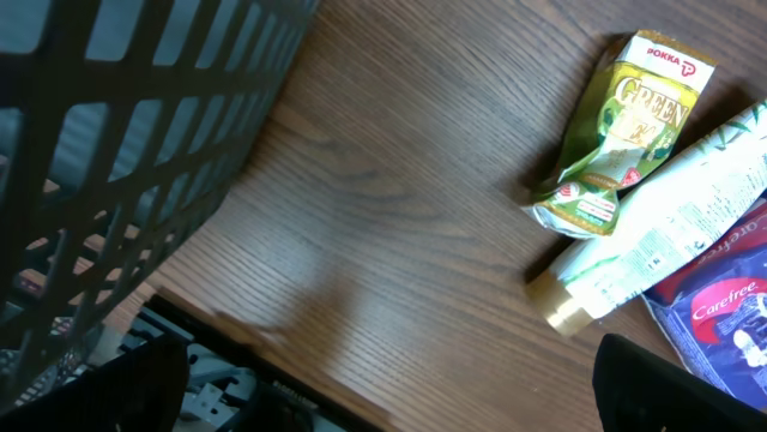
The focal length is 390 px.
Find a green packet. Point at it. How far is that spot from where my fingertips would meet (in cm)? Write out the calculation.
Where the fingertips would meet: pixel (380, 355), depth: about 9.5 cm
Green packet: pixel (653, 73), depth: about 22.8 cm
Forward = object depth - fingertip depth = 22.8 - 9.5 = 13.3 cm
Right of the fingertips: about 16.0 cm
Down from the fingertips: about -11.9 cm
Distance = sqrt(forward^2 + right^2 + down^2) = sqrt(13.3^2 + 16.0^2 + (-11.9)^2) = 24.0 cm
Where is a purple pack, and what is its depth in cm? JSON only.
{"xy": [707, 304], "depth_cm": 25.4}
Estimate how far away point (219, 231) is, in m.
0.32
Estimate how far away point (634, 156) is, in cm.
23.7
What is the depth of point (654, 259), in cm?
26.5
